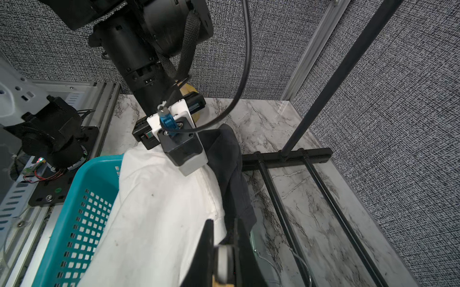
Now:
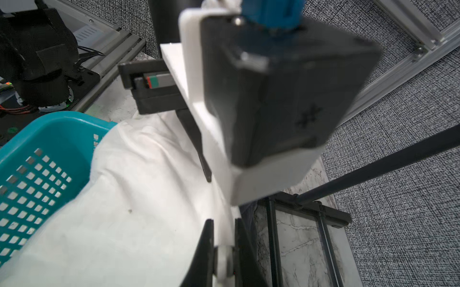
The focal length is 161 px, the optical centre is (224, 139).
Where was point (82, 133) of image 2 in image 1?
[107, 169]
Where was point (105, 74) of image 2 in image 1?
[100, 125]
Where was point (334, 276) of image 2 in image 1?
[327, 197]
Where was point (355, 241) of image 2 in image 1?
[343, 166]
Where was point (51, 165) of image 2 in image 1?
[96, 197]
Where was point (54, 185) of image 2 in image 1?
[103, 211]
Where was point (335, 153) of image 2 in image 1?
[308, 105]
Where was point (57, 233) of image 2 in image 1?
[123, 214]
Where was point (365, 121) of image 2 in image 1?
[321, 68]
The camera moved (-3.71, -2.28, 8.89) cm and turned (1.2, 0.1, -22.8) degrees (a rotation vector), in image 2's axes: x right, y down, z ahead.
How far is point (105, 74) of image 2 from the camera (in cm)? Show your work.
In image 1: (100, 125)
Lens distortion: small, but non-square pixels can throw off triangulation
Estimated depth ~ 38.2 cm
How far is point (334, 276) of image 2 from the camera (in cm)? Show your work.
In image 1: (327, 197)
Lens distortion: small, but non-square pixels can throw off triangulation
Estimated depth ~ 36.1 cm
